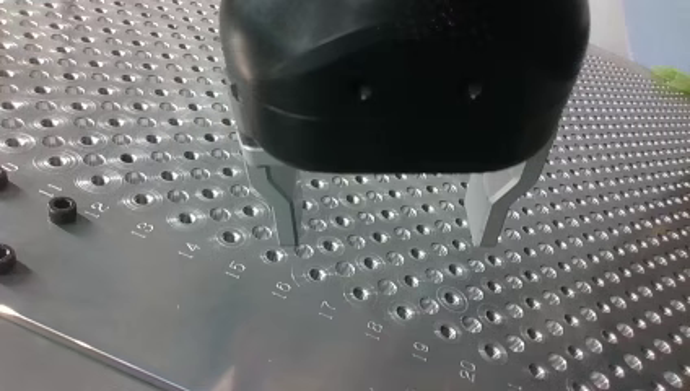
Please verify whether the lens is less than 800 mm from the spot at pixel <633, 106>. Yes.
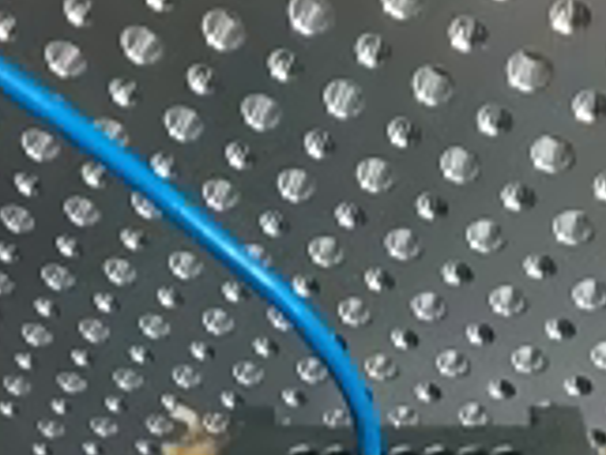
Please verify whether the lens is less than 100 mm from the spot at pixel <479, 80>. No.
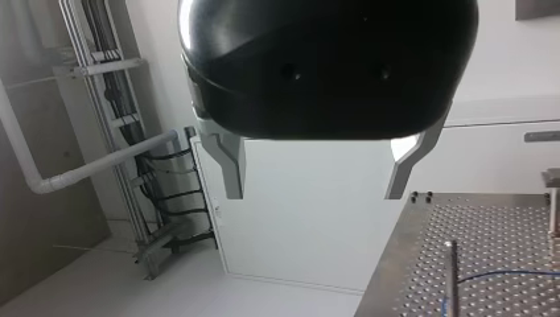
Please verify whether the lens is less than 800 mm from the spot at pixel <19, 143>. No.
